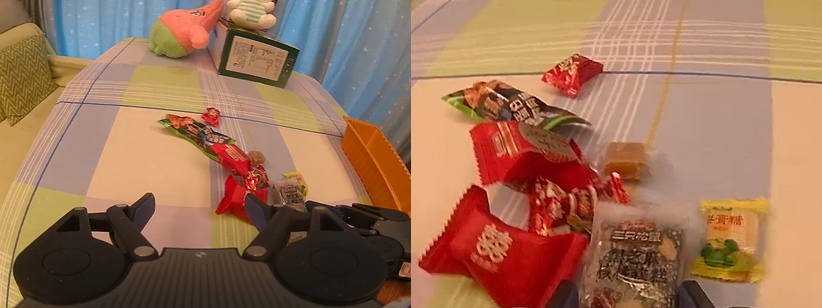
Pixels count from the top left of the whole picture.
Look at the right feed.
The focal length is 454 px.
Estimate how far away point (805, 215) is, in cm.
20.9
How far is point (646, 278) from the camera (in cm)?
15.0
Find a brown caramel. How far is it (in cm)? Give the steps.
Position in the image: (625, 159)
Edge pixels: (601, 163), (648, 163)
Size in pixels = 648 - 601 = 47 px
True size ~ 2.4 cm
Depth = focal length * true size / size in pixels = 454 * 2.4 / 47 = 23.2 cm
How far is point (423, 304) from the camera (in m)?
0.201
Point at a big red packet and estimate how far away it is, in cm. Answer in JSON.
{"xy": [503, 248], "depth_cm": 18.6}
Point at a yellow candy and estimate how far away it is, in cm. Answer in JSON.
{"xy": [729, 240], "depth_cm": 19.5}
